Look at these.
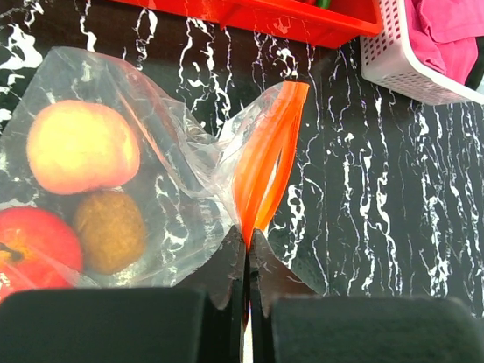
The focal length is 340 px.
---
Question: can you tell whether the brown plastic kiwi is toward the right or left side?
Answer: left

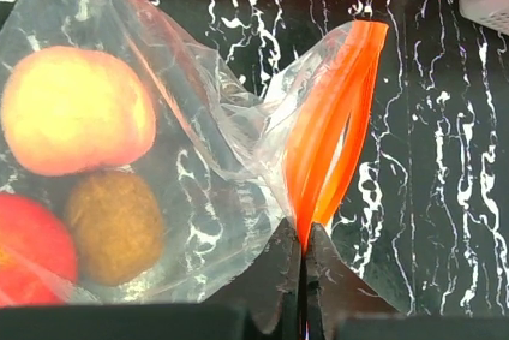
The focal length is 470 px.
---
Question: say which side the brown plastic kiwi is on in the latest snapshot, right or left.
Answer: left

